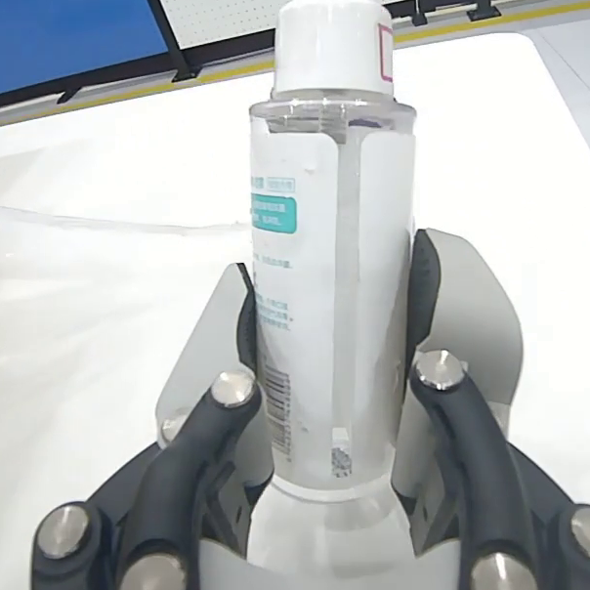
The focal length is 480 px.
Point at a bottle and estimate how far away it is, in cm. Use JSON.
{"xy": [332, 138], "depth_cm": 9.3}
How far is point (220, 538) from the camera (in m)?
0.076
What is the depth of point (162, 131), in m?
0.391
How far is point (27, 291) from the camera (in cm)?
26.7
